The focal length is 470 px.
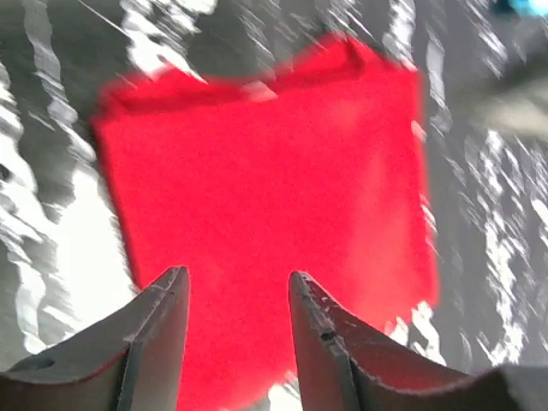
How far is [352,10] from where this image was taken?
365 millimetres

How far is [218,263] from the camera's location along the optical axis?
297 mm

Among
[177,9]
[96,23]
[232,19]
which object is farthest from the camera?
[232,19]

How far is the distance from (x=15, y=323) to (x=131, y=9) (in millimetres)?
192

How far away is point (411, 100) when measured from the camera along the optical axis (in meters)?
0.377

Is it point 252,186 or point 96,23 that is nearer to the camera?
point 96,23

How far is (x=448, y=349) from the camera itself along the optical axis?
49.1 cm

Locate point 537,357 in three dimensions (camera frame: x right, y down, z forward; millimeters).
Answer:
(333, 193, 604)

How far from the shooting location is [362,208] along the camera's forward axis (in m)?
0.356

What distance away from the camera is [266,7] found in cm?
32.1

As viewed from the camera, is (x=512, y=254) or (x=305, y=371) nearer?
(x=305, y=371)

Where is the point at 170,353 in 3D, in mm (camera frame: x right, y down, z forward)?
(-24, 35, 107)

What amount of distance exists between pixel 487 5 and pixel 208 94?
31.4cm

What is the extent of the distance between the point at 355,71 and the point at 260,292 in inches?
7.03

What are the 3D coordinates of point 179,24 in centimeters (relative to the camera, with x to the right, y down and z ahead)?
(-5.8, -11.1, 28.7)

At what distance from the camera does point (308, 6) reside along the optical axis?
0.340 meters

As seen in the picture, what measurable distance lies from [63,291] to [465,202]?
381mm

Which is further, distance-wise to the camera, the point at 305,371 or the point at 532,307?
the point at 532,307

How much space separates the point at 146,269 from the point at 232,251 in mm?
57

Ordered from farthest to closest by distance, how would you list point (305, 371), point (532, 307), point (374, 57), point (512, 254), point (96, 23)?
point (532, 307) → point (512, 254) → point (374, 57) → point (96, 23) → point (305, 371)

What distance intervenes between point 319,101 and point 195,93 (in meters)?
0.090

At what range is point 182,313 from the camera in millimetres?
127

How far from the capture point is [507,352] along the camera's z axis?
560 millimetres
